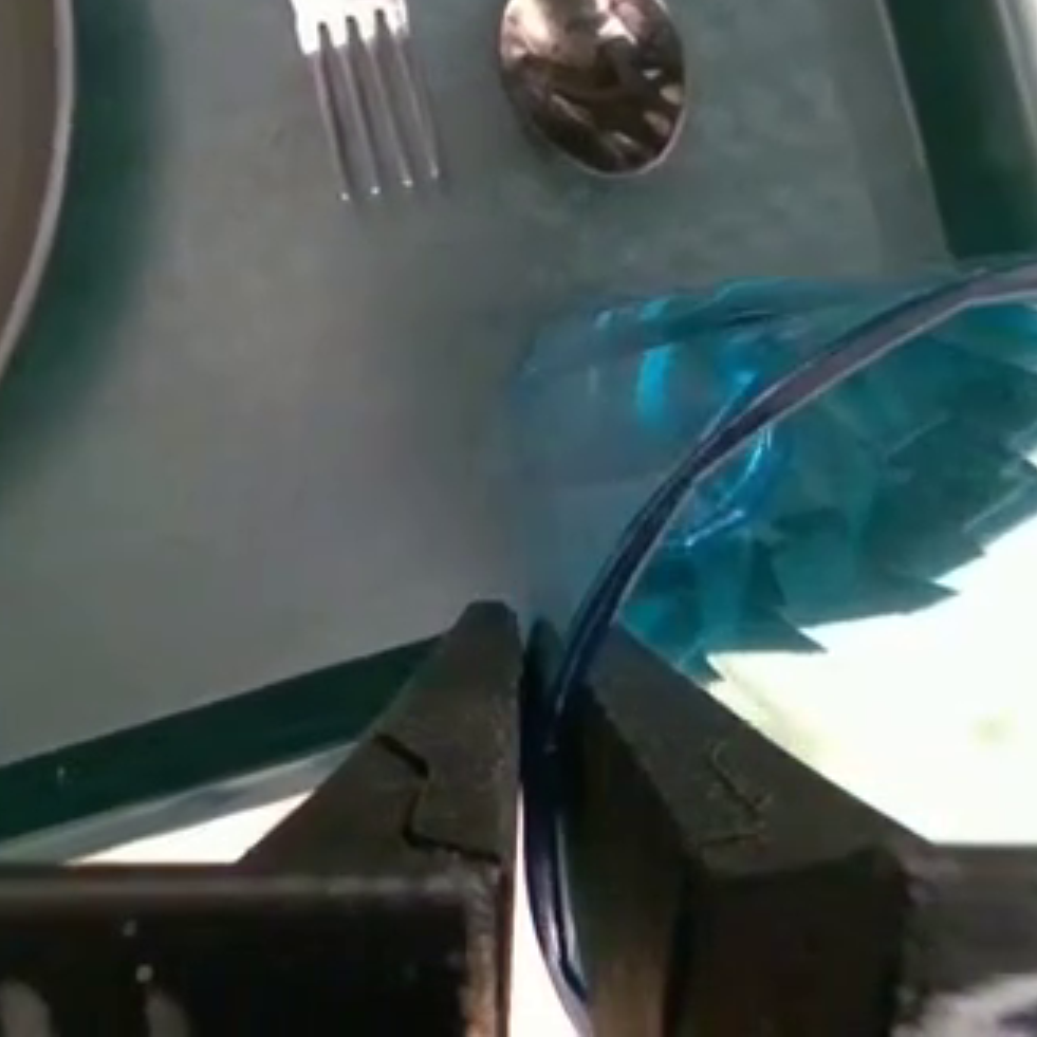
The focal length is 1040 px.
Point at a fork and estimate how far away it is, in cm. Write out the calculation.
Pixel: (347, 4)
Endpoints: (305, 55), (407, 31)
Apparent span = √((407 - 305)² + (55 - 31)²) = 105 px
Real span ≈ 2.4 cm
Depth = focal length · real span / apparent span = 1040 · 2.4 / 105 = 23.8 cm
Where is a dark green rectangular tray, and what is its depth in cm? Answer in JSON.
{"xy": [207, 524], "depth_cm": 25.1}
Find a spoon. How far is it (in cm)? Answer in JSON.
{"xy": [588, 33], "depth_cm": 22.8}
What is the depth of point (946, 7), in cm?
22.2
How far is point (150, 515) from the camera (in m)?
0.25
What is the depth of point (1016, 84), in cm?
21.4
